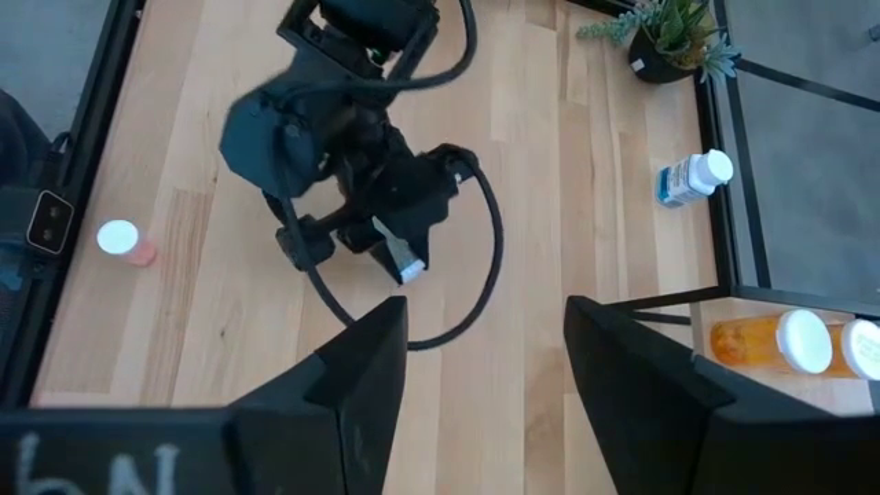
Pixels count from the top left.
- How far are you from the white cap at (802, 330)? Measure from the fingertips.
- ~33.4 centimetres
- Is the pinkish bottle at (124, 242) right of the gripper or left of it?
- left
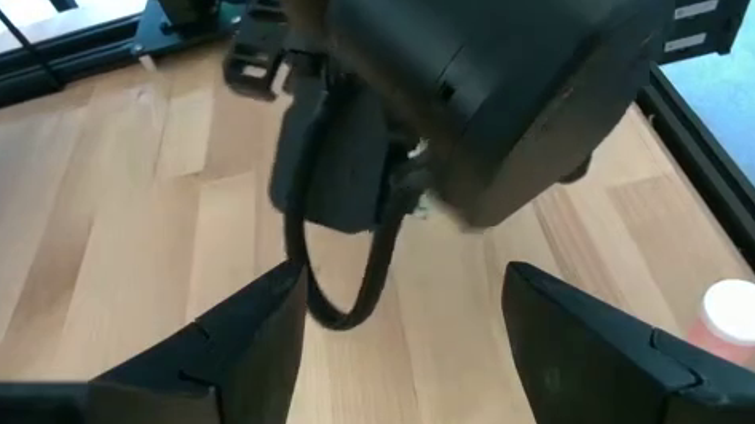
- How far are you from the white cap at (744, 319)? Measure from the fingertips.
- ~17.2 centimetres
